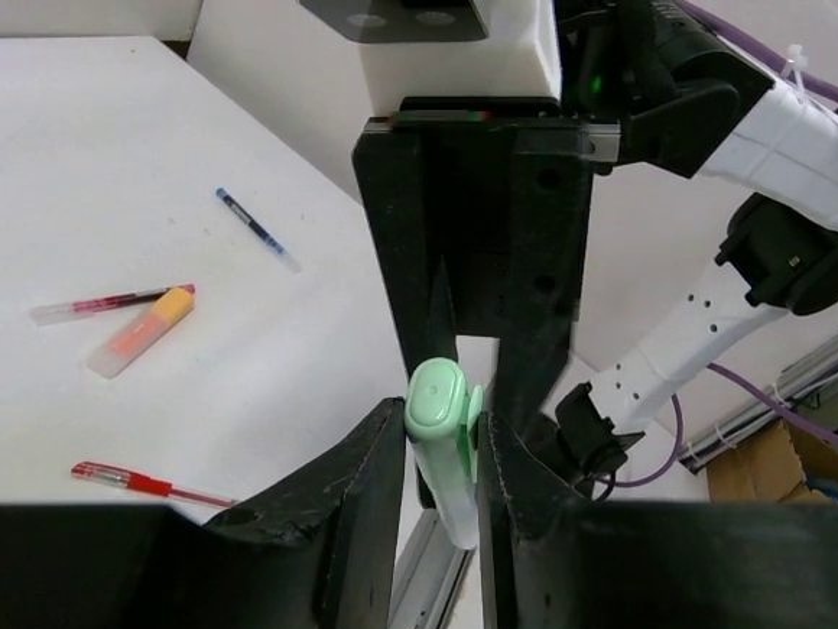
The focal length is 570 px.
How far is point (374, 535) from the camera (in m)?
0.104
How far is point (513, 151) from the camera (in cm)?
15.8
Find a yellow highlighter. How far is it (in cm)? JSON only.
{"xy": [130, 343], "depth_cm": 48.5}
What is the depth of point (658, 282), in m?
0.827
